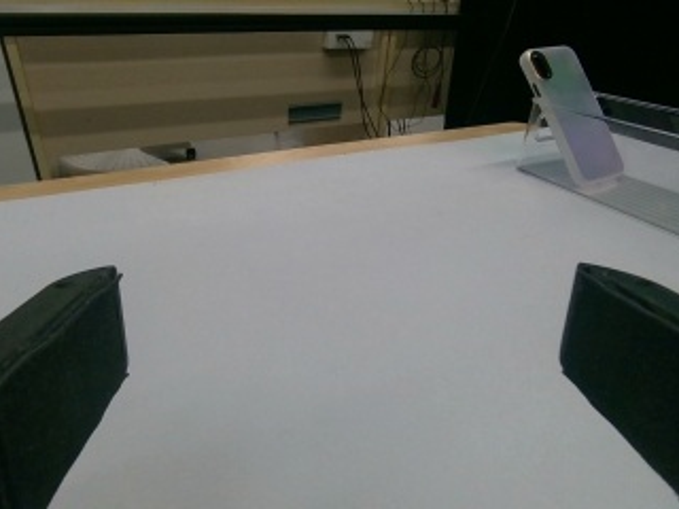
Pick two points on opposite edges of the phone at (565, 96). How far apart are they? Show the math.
Physical size ~ 15.1 cm
Edge pixels: (543, 48), (605, 185)
Size in the image = sqrt((605 - 543)**2 + (185 - 48)**2) = 150 px
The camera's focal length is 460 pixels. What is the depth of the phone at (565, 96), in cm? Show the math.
Depth = focal length * physical size / size in the image = 460 * 15.1 / 150 = 46.3 cm
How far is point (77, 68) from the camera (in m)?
1.24
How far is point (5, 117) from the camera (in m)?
1.21
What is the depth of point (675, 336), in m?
0.07
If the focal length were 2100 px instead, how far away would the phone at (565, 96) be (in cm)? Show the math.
Depth = focal length * physical size / size in the image = 2100 * 15.1 / 150 = 211.4 cm
